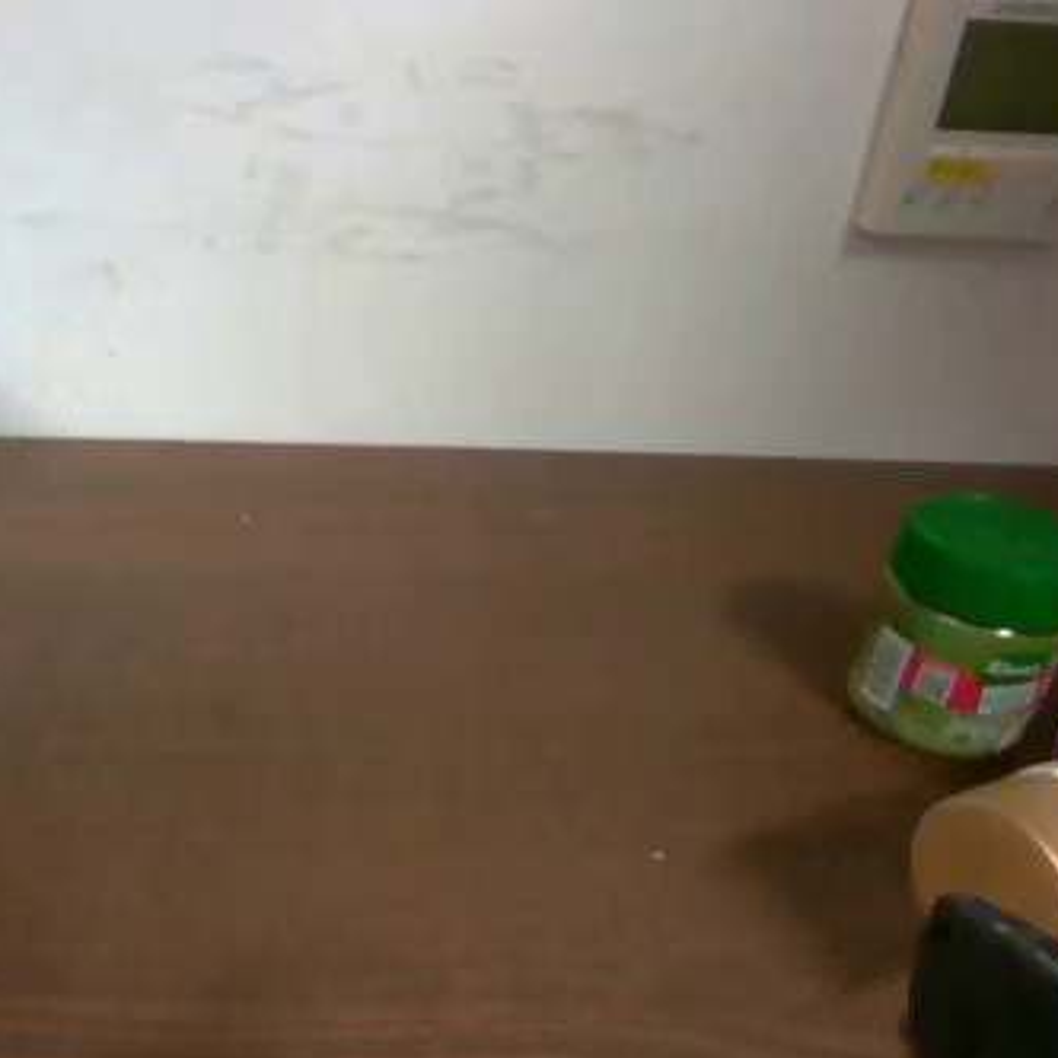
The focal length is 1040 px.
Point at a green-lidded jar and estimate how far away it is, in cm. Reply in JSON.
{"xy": [995, 572], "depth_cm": 35.0}
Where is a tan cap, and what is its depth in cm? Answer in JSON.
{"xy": [1021, 842], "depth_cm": 24.4}
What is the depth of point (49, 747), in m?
0.372
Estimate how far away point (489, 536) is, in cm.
53.0
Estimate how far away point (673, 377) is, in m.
0.620
